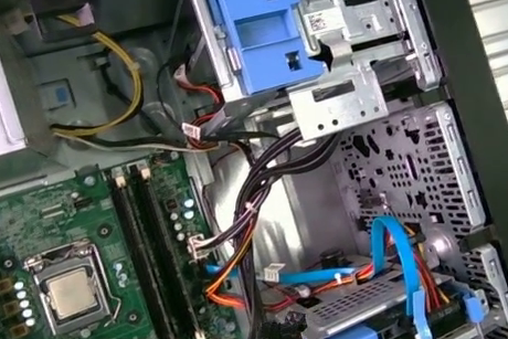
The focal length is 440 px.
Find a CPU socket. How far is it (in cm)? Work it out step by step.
Position in the image: (71, 282)
Edges: (57, 247), (88, 325)
Size in pixels = √((88 - 57)² + (325 - 247)²) = 84 px
True size ≈ 6.7 cm
Depth = focal length · true size / size in pixels = 440 · 6.7 / 84 = 35.1 cm
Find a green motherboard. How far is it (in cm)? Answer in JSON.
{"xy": [53, 298], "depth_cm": 34.2}
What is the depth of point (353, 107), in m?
0.27
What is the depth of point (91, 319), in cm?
34.8
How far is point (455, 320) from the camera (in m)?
0.28
